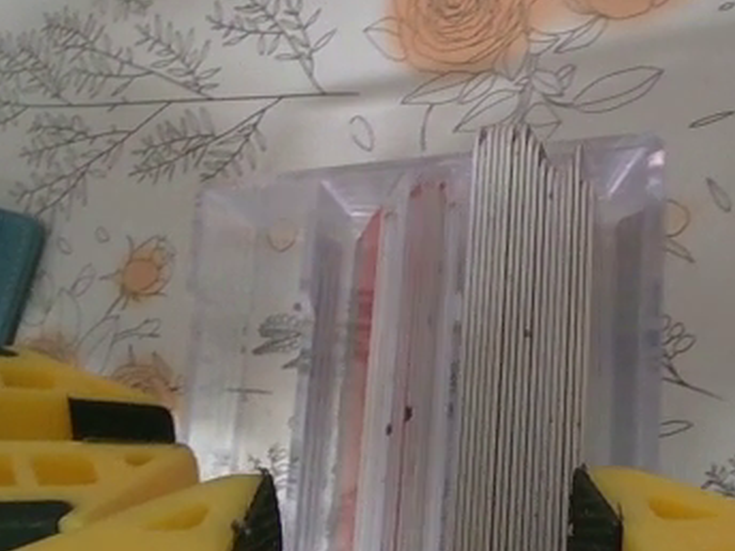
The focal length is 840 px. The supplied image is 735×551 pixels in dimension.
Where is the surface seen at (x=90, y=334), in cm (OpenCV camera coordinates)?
(-8.0, 1.7, 25.1)

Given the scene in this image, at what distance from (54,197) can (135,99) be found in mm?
41

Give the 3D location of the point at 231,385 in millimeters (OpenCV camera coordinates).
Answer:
(-35, 28, 224)

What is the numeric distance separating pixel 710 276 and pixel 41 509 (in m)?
0.130

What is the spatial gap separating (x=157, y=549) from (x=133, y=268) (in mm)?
179

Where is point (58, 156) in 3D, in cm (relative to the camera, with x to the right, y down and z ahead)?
(-9.8, -3.8, 26.9)

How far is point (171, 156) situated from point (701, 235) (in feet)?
0.491

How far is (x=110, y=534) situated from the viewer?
79 millimetres

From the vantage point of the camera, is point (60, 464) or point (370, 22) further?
point (370, 22)

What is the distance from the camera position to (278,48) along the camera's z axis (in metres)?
0.233

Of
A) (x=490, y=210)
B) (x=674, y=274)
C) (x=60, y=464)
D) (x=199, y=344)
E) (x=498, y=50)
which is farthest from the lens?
(x=199, y=344)

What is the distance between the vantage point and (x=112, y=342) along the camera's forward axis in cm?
24.6

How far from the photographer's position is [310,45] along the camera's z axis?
228 millimetres

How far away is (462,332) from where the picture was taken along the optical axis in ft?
0.406

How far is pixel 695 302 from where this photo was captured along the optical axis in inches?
6.73

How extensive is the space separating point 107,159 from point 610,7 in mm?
156

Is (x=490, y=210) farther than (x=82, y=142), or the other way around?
(x=82, y=142)

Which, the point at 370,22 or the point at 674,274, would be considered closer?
the point at 674,274

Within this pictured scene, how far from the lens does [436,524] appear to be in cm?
12.3

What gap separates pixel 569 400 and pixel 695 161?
8.2 centimetres

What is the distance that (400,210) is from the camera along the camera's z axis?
133mm

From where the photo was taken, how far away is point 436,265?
129mm

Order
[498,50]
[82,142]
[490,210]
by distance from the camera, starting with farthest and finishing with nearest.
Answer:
1. [82,142]
2. [498,50]
3. [490,210]
